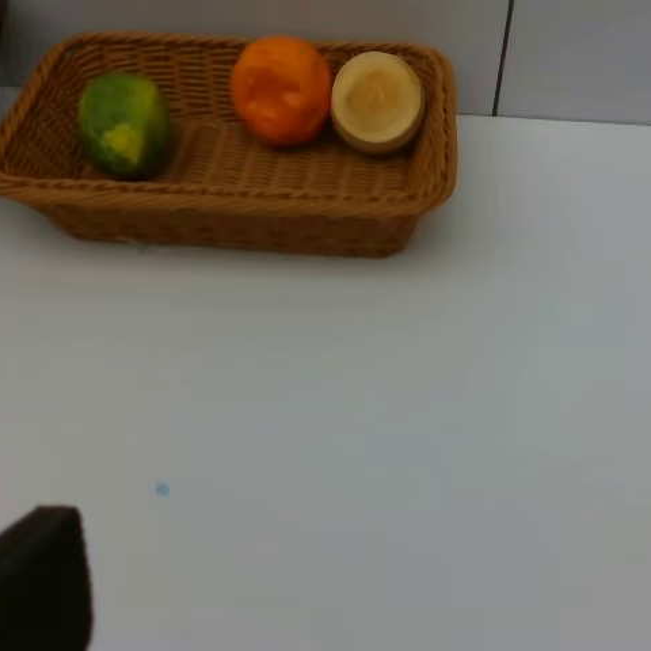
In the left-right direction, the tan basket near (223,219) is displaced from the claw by 9.1 cm left.
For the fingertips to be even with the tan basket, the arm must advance 39.8 cm.
